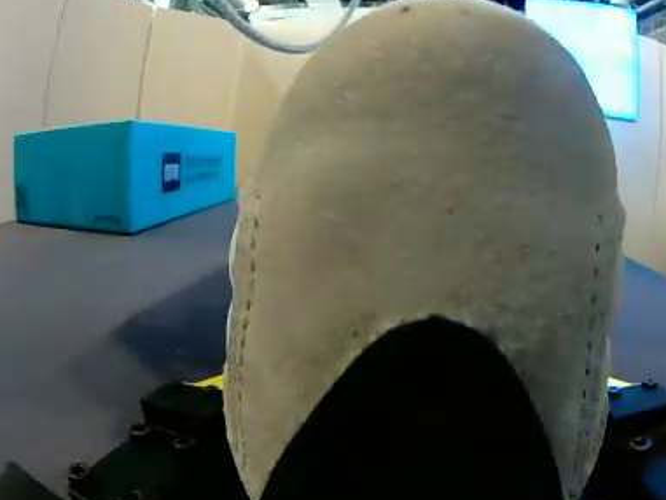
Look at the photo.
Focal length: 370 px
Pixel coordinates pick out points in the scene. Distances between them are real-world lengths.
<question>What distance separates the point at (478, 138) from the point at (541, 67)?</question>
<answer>approximately 0.9 inches</answer>
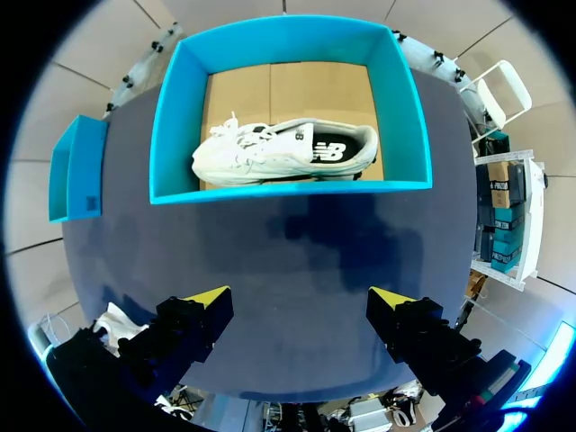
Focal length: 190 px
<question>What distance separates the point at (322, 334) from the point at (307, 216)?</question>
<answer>approximately 10.5 inches</answer>
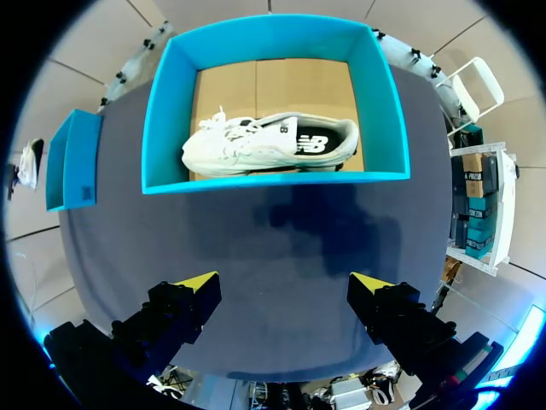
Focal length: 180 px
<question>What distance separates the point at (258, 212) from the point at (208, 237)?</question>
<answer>approximately 4.7 inches</answer>
